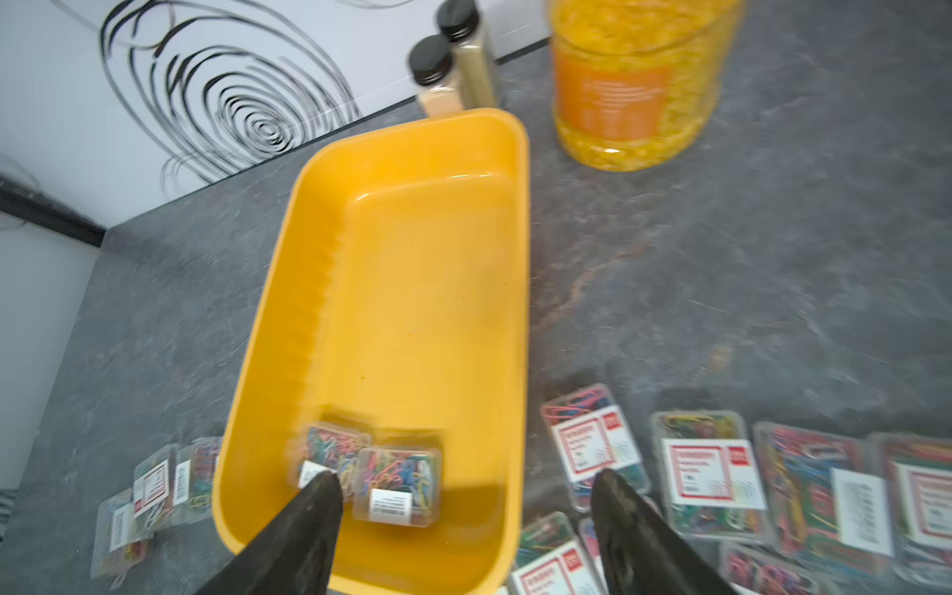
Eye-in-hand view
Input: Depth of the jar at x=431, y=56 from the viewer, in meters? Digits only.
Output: 0.296
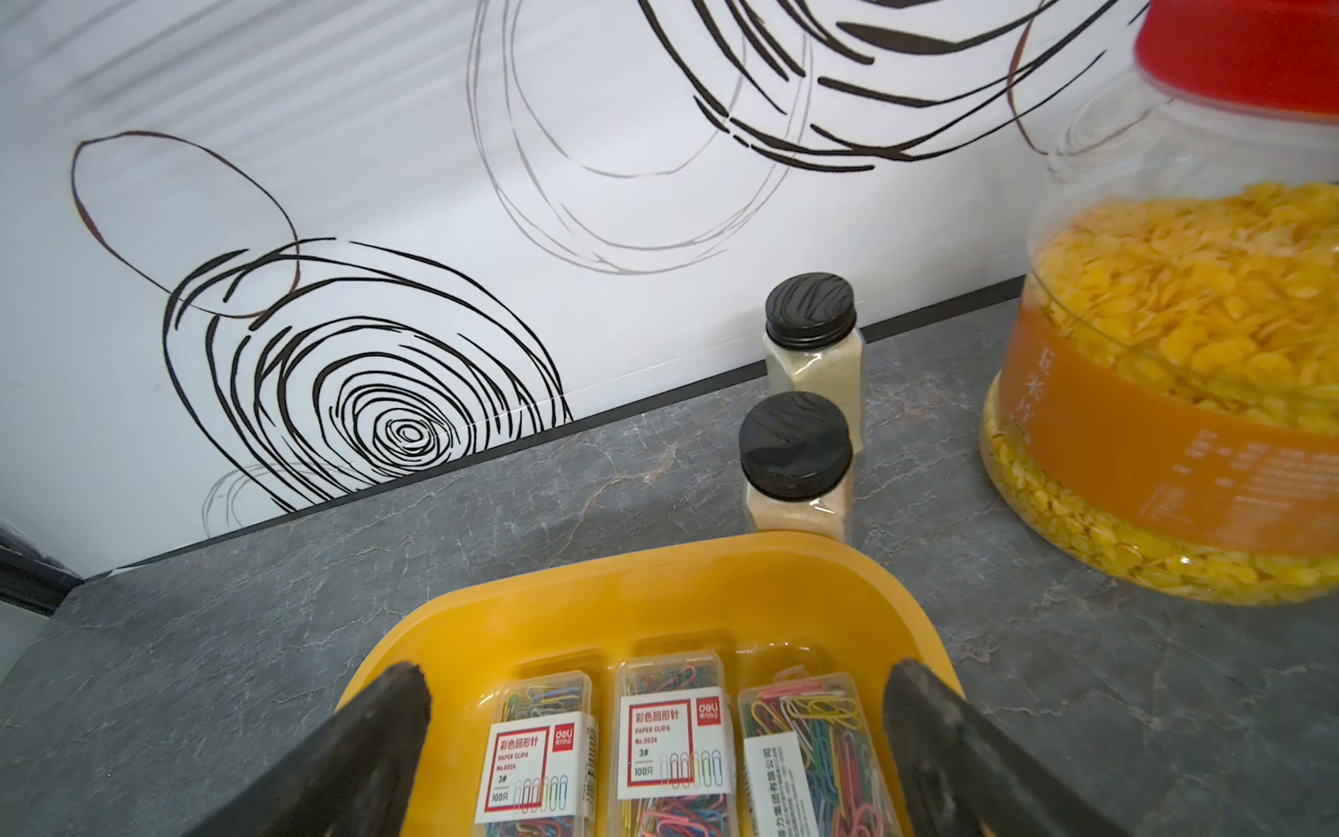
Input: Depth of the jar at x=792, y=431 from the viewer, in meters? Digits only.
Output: 0.183
